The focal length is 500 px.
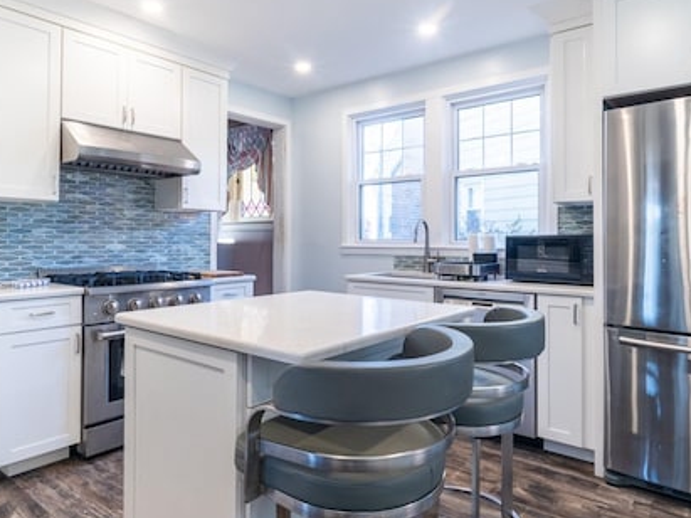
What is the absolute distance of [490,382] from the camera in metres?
1.78

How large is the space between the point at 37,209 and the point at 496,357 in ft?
9.78

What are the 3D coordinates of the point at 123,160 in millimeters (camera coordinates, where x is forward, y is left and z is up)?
(3109, 1379, 617)

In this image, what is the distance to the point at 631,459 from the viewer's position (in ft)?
8.23

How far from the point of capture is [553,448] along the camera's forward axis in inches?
117

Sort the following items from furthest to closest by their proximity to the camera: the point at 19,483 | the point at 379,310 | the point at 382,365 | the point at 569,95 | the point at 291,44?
the point at 291,44
the point at 569,95
the point at 19,483
the point at 379,310
the point at 382,365

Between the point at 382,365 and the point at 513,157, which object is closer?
the point at 382,365

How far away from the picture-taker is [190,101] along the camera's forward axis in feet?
12.2

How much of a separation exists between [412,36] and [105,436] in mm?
3246

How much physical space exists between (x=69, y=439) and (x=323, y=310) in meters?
1.89

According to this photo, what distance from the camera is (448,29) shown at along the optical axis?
338 centimetres

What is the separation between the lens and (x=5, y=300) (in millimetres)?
2544

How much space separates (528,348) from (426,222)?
247cm

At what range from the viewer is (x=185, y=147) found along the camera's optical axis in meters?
3.66

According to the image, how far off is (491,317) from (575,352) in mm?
1187

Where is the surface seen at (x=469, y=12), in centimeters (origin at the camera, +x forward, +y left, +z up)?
(313, -79, 157)

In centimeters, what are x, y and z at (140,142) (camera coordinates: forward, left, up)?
(332, 136, 78)

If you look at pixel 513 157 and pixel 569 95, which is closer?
pixel 569 95

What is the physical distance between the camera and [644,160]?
241 centimetres

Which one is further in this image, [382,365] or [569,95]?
[569,95]

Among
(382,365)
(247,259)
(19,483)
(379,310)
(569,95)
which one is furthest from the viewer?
(247,259)

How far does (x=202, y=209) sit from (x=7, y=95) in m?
1.43

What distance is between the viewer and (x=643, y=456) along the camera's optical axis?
2469 mm
